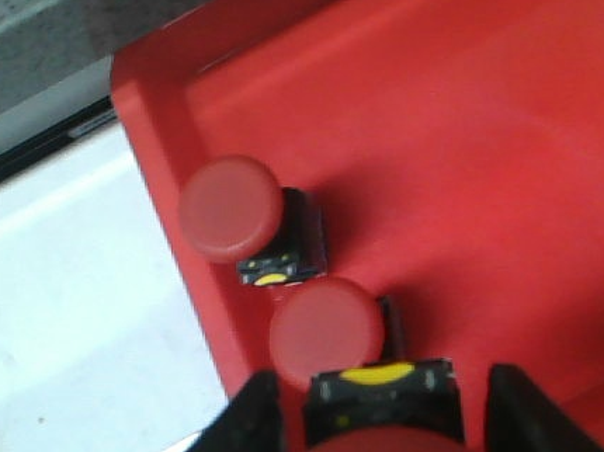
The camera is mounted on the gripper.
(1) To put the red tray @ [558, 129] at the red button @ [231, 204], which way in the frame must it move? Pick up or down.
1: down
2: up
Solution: 1: down
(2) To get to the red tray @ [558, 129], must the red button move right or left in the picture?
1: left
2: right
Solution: 2: right
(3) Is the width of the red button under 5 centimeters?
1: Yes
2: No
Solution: 1: Yes
